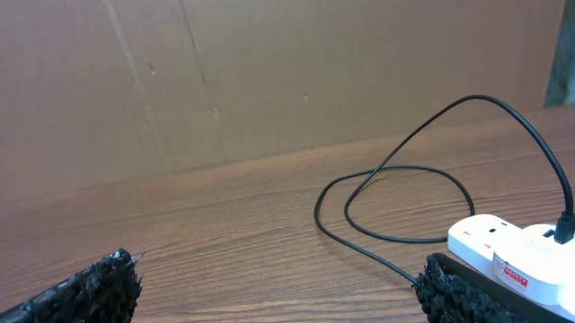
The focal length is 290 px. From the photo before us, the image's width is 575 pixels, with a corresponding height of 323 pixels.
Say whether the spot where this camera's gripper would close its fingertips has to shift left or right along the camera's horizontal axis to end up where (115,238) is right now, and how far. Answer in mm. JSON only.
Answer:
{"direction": "left", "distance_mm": 277}

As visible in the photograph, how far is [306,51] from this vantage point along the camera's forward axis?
55.9cm

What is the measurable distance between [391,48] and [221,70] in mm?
331

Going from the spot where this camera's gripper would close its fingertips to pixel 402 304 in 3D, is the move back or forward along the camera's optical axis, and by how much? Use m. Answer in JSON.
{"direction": "forward", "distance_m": 0.179}

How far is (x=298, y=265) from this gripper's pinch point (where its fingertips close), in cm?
26.6

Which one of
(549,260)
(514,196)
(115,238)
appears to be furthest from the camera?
(115,238)

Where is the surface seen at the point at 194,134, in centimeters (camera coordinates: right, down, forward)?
(-19.7, -5.7, 63.5)

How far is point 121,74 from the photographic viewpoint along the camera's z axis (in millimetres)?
585

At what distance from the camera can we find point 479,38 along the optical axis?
1.774 ft

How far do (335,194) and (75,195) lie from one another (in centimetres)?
60.8

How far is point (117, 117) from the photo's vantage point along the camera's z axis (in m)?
0.624

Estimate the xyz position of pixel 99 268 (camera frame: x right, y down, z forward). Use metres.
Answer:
(-0.048, 0.028, 0.075)

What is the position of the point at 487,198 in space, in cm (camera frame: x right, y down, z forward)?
(26.6, 5.1, 38.0)

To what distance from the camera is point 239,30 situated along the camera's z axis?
1.791 feet

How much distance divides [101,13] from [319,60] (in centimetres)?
41.9

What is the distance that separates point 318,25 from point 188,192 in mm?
403

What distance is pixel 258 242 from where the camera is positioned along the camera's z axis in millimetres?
394

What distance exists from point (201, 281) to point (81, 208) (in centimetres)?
41.0

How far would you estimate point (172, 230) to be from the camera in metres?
0.461

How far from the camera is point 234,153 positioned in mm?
652

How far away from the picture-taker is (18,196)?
0.713 meters

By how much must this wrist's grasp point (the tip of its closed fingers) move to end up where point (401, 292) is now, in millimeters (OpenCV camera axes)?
(114, 96, 190)

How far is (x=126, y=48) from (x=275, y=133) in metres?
0.337

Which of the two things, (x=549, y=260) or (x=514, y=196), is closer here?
(x=549, y=260)

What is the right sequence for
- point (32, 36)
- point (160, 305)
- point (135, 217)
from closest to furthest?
point (160, 305) < point (135, 217) < point (32, 36)

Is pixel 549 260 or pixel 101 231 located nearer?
pixel 549 260

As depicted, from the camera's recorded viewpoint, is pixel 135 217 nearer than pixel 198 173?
Yes
